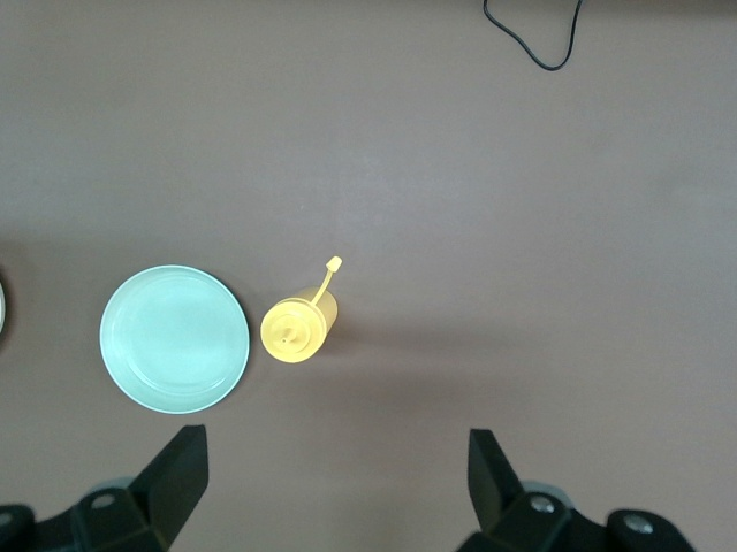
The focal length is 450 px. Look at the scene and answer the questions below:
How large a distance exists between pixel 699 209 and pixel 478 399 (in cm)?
38.8

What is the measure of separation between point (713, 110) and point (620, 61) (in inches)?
5.46

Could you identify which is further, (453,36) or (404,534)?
(404,534)

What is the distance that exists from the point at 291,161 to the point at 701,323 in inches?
23.35

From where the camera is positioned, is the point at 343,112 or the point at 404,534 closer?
the point at 343,112

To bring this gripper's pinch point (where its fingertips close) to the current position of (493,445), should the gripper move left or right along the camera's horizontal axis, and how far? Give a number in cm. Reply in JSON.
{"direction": "right", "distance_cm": 4.8}

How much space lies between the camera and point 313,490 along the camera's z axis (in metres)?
0.621

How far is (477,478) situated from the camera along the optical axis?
13.6 cm

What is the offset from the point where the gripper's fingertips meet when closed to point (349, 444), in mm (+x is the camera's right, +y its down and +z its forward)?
(-19, 171, 451)

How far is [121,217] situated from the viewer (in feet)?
1.958

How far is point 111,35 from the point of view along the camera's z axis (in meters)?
0.580

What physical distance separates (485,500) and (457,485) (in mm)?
547

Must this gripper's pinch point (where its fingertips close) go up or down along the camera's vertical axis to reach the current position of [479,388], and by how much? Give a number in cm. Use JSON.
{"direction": "down", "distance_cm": 9.0}

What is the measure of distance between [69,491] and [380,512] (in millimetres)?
441

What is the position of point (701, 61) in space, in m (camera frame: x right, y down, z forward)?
(0.428, -0.281, 0.572)

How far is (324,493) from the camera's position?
0.621 meters

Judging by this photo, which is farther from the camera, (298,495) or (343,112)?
(298,495)

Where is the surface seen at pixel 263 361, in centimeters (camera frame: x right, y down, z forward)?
(-14.8, 11.5, 60.9)

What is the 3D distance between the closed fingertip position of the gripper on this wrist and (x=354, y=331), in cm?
44.0

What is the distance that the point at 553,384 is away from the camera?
1.985ft

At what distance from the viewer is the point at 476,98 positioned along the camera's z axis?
1.901 ft

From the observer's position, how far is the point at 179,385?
0.605 m

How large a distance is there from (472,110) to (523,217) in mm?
155

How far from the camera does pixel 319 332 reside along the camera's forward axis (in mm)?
430

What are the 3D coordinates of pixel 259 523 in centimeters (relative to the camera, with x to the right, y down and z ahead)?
(-15.8, 34.8, 62.5)
